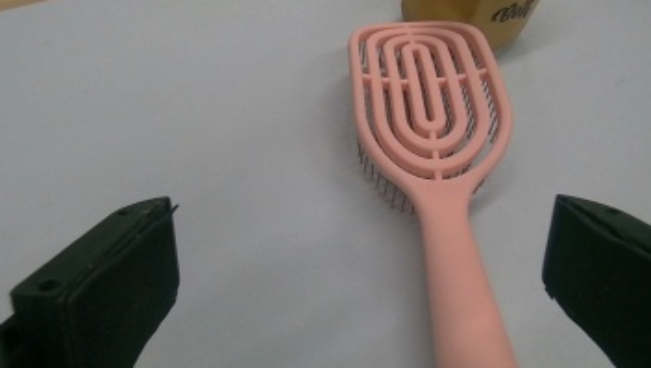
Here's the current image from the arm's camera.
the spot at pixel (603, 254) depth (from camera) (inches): 3
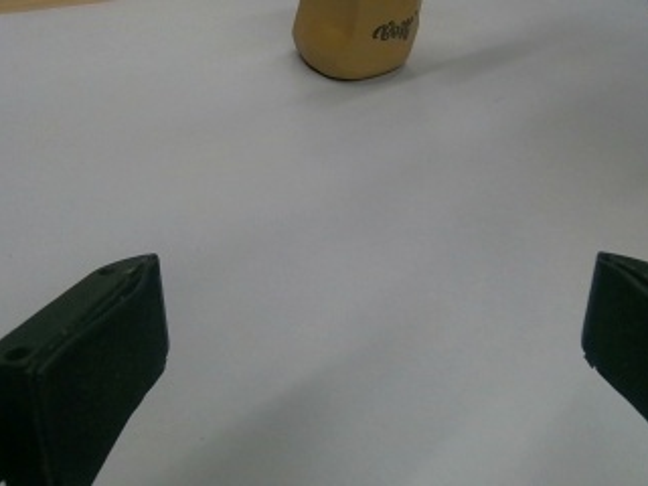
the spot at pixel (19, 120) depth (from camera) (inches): 9
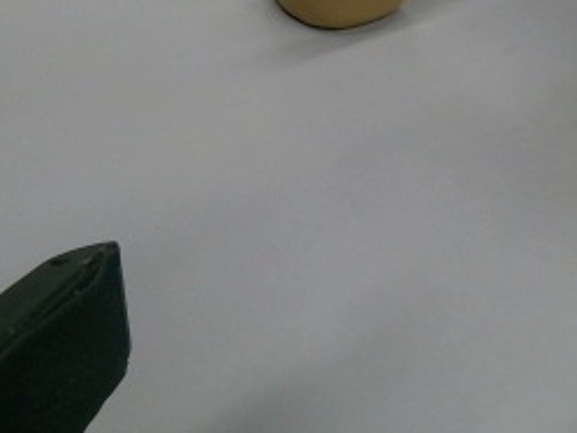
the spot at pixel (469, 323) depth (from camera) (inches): 6
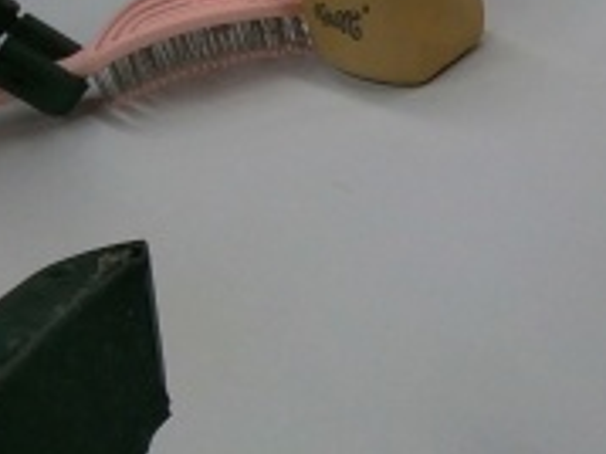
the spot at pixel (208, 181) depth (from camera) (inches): 12
